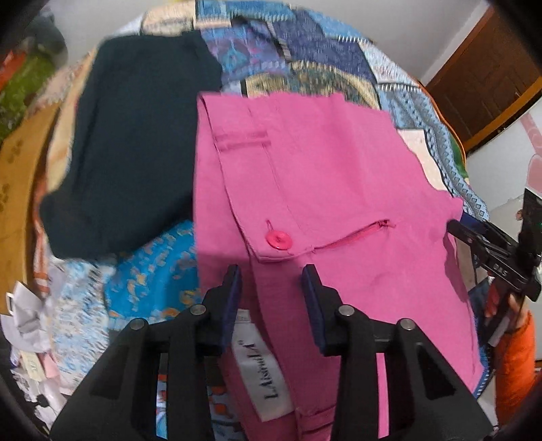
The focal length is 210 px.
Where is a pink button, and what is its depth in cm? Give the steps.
Position in the image: (278, 240)
Edges: (266, 235), (291, 245)
Size in pixels = √((291 - 266)² + (245 - 235)²) = 27 px
Real size ≈ 1.8 cm
Distance = focal length × real size / size in pixels = 210 × 1.8 / 27 = 14.0 cm
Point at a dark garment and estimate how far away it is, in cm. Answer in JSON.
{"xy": [135, 141], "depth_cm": 17.1}
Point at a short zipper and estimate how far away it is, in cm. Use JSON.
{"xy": [355, 234], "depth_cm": 16.4}
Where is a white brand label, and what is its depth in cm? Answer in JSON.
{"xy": [263, 376], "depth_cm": 8.3}
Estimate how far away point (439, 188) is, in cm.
26.6
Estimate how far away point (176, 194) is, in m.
0.16
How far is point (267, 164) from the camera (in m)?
0.17
